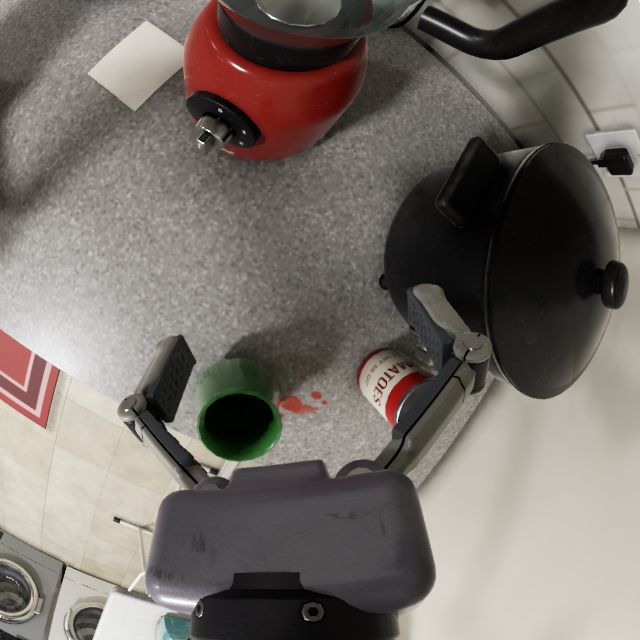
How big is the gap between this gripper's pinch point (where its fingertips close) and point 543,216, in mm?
206

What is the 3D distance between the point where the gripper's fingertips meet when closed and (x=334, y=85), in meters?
0.184

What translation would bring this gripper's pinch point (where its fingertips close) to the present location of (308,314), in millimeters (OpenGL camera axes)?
(-3, 9, -247)

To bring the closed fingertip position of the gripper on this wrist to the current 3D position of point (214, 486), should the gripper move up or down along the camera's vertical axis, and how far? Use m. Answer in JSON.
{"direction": "down", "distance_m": 0.036}

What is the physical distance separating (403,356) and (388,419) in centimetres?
8.4

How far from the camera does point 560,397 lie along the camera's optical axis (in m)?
0.388

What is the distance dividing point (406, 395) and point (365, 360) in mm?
101

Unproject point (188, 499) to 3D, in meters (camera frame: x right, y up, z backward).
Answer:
(-0.026, -0.036, -0.055)

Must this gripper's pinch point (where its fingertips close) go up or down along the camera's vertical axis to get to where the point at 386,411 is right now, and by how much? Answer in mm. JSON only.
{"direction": "down", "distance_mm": 96}

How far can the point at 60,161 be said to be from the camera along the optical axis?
0.249 m

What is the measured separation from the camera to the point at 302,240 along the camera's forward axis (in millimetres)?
353

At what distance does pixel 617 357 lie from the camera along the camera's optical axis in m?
0.326

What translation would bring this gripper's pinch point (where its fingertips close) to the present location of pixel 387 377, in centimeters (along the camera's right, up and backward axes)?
(8.5, -6.1, -22.1)

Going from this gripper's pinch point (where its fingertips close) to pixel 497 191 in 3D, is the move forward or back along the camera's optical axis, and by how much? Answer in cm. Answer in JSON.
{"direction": "forward", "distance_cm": 8.0}

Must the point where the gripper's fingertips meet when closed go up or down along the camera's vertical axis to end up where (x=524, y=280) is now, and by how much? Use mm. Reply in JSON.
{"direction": "up", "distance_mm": 31}

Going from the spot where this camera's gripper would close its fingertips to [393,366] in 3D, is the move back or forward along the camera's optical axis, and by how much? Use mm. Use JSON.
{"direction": "forward", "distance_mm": 231}

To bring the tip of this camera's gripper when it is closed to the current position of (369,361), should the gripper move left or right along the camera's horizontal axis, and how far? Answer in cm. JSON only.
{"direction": "right", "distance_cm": 7.2}

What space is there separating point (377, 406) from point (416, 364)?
66 mm

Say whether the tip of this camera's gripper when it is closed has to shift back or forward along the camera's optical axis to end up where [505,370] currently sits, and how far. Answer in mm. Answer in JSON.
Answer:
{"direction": "forward", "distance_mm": 100}

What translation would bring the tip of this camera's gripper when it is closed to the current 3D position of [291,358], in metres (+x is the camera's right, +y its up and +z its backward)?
(-0.023, -0.044, -0.254)
